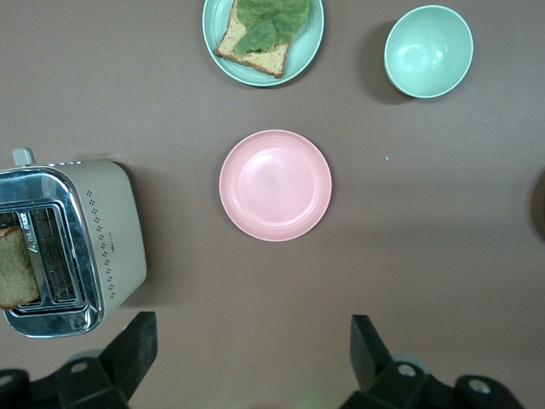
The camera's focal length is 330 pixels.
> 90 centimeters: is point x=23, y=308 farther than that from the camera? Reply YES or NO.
NO
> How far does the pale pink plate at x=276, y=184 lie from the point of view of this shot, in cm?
It's roughly 60 centimeters from the lens.
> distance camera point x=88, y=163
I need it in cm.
I'd say 53 centimeters.
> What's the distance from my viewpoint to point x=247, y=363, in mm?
Point x=247, y=363 sits about 670 millimeters away.
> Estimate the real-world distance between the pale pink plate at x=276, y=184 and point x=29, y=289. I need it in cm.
Close to 41 centimeters.
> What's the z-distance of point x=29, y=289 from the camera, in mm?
Depth: 459 millimeters.
